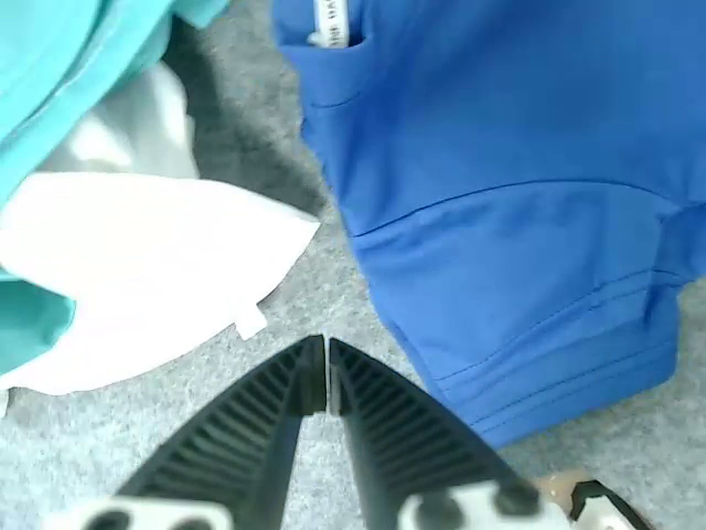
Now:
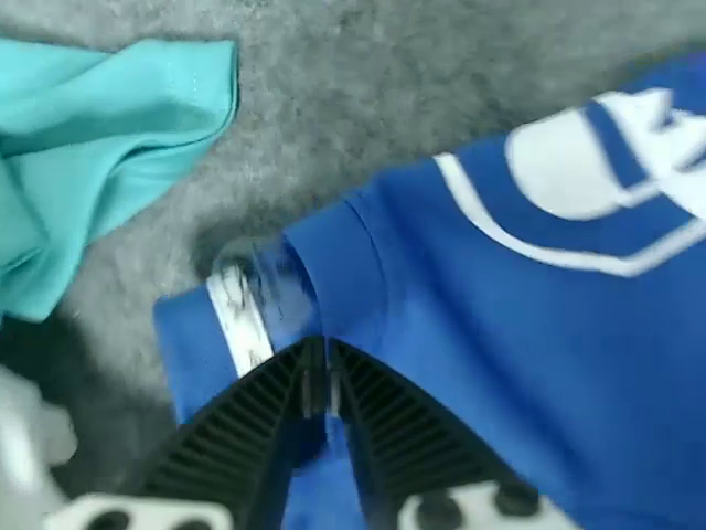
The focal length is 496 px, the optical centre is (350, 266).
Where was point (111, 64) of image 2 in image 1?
out of view
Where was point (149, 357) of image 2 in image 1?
[263, 100]
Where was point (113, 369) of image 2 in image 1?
[232, 106]
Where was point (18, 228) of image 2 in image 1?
out of view
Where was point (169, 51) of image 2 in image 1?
out of view
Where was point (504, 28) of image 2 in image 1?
out of view
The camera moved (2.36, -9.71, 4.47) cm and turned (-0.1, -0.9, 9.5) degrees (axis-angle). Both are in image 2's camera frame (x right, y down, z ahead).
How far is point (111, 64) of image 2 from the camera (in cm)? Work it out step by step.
In image 1: out of view, so can't triangulate
Depth ≈ 14.4 cm
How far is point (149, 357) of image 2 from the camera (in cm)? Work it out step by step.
In image 1: (263, 100)
Lens distortion: small
Without the rotation = (263, 100) rotated by (0.1, 0.9, -9.5) degrees = (245, 116)
Shift in y = 116 - 357 = -241 px
Pixels from centre = 116 - 266 = -150 px
Depth = (focal length * move down - pixels from centre * move ahead) / shift = (496 * (-9.71) - (-150) * 4.47) / (-241) = (-4816.16 - (-670.5)) / (-241) = -4145.66 / (-241) = 17.2 cm
